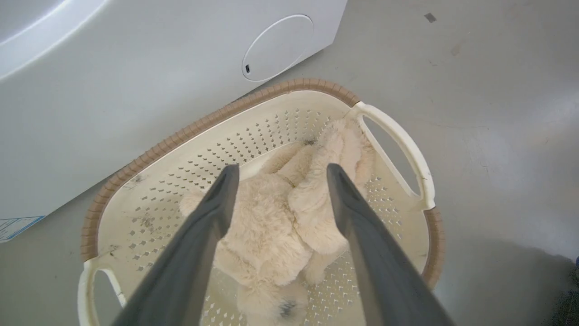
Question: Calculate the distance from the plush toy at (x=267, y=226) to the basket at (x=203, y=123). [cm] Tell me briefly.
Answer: The plush toy at (x=267, y=226) and the basket at (x=203, y=123) are 12.0 centimetres apart.

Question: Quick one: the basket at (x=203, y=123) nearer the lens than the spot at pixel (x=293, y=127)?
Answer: Yes

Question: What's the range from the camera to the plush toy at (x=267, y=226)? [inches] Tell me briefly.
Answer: Relative to the camera, the plush toy at (x=267, y=226) sits at a depth of 8.0 inches.

